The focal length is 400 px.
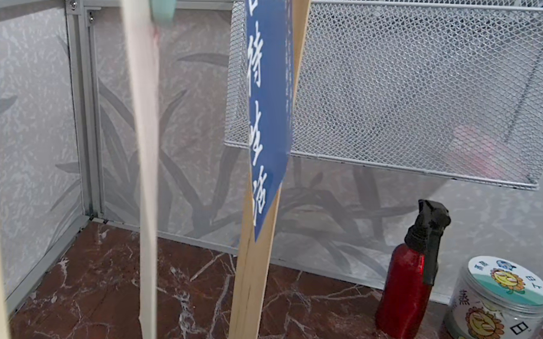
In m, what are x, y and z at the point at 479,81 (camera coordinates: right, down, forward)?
(0.239, -0.104, 0.577)

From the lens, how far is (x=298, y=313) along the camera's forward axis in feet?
1.923

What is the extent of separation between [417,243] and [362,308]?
136 millimetres

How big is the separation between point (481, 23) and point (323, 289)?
37.5cm

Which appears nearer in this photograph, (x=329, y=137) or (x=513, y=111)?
(x=513, y=111)

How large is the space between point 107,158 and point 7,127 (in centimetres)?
23.3

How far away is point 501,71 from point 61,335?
2.017 ft

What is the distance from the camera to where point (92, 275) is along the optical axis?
22.14 inches

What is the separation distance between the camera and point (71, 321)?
48.7 cm

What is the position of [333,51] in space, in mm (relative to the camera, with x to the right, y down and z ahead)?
(78, -155, 589)

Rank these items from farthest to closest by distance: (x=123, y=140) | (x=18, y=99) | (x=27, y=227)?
(x=123, y=140), (x=27, y=227), (x=18, y=99)

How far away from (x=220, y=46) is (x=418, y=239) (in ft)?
1.146

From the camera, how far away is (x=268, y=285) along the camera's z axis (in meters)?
0.621

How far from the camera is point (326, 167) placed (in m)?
0.679

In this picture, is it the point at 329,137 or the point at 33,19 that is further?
the point at 329,137

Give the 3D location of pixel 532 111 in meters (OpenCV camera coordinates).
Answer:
(0.274, -0.065, 0.545)

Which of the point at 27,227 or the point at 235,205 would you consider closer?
the point at 27,227

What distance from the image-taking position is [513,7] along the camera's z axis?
20.73 inches

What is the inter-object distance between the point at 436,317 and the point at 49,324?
51.6 centimetres

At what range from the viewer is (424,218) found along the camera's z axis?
531mm

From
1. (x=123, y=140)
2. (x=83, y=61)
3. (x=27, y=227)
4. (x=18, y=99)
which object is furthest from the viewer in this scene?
(x=123, y=140)

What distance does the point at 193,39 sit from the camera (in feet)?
1.962

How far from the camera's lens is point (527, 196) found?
0.671m
